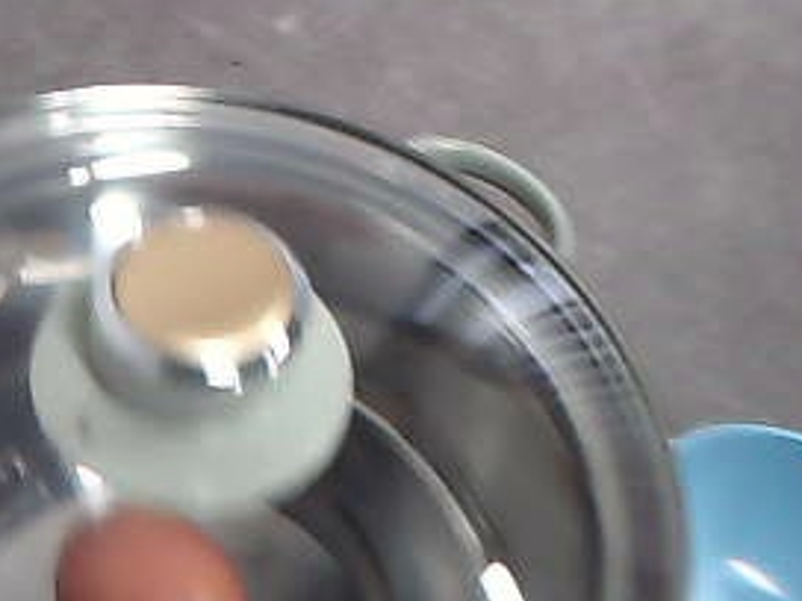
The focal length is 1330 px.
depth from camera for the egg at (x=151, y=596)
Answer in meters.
0.347
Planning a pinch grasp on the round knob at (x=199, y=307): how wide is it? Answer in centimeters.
4.6
